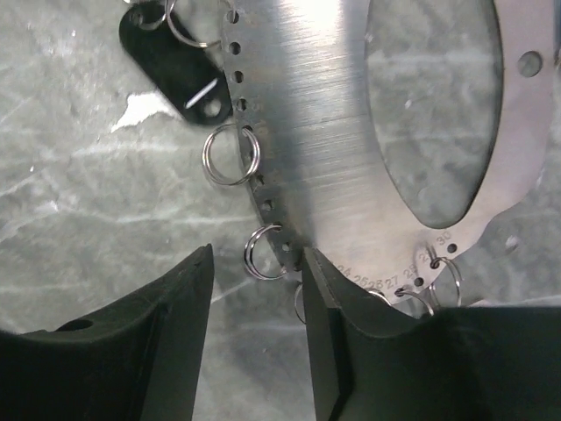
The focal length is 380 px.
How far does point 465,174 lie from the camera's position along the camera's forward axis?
0.154m

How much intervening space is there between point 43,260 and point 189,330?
0.284 feet

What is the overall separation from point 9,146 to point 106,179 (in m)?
0.038

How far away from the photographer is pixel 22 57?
0.441 ft

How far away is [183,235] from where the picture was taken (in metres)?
0.154

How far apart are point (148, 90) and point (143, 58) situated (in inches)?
0.46

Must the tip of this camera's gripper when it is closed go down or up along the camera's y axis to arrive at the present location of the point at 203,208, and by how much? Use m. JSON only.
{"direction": "up", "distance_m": 0.019}

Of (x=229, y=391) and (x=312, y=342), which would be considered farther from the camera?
(x=229, y=391)

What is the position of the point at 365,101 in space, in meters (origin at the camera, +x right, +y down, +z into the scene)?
(0.032, -0.041, 0.143)

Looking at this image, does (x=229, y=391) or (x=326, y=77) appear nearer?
(x=326, y=77)

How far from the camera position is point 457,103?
5.77 inches

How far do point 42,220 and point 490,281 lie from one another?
18.9 centimetres

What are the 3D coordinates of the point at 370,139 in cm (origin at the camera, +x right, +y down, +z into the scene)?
(3.4, -2.7, 14.7)

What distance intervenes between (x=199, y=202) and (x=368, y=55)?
8.5 cm

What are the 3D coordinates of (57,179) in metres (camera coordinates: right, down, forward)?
(-0.087, -0.012, 0.146)

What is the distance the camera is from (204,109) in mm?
140

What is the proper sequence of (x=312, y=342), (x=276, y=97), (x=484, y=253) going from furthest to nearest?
(x=484, y=253)
(x=276, y=97)
(x=312, y=342)

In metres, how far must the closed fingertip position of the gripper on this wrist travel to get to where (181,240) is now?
0.032

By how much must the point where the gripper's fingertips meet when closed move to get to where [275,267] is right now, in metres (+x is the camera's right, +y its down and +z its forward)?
(0.007, 0.006, 0.010)

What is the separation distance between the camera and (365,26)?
0.138 metres

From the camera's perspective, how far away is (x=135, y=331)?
0.227 ft

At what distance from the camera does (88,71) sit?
0.448 feet

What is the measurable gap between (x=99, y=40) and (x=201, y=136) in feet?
0.161

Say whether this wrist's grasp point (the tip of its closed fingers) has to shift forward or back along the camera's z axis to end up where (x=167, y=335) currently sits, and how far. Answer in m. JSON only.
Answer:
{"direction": "back", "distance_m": 0.064}

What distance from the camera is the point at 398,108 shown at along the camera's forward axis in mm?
146

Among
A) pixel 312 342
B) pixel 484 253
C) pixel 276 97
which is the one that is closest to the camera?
pixel 312 342
